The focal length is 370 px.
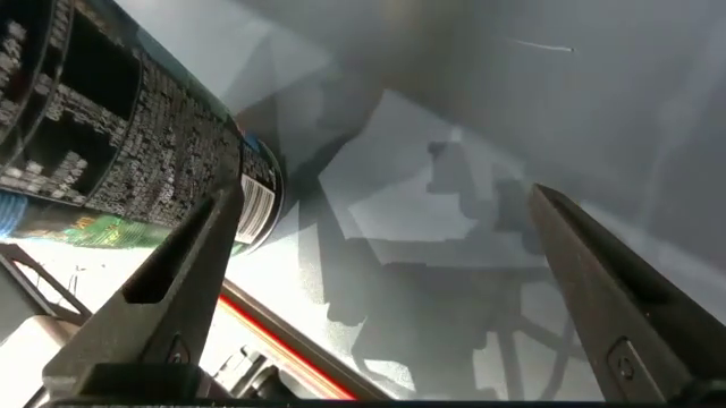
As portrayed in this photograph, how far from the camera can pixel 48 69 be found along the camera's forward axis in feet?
0.237

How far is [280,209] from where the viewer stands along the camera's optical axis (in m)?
0.175

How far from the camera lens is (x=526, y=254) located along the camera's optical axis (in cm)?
15.8

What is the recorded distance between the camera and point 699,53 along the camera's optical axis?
166 millimetres

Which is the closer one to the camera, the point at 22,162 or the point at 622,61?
the point at 22,162

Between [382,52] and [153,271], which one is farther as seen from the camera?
[382,52]

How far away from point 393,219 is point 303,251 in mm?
43

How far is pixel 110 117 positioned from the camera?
0.282ft

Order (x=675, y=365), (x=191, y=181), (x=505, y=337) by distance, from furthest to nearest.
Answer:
(x=505, y=337) → (x=191, y=181) → (x=675, y=365)

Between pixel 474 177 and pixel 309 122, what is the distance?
0.083 meters

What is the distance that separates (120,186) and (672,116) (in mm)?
211

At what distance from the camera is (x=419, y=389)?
0.151 m

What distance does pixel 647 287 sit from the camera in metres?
0.081

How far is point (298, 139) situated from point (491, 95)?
0.308 feet

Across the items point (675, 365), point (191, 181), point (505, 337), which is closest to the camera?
point (675, 365)

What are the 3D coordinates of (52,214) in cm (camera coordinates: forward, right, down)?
(8.6, -7.0, 0.3)

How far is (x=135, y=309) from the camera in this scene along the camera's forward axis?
0.240 ft

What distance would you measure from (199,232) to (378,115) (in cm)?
10.9

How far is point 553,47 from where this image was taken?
0.575 ft

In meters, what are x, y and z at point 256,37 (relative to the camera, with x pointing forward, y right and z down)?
(0.197, -0.054, -0.088)

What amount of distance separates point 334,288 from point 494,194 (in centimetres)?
8.2

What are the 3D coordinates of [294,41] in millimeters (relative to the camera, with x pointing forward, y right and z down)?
(194, -33, -84)

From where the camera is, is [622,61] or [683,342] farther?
[622,61]
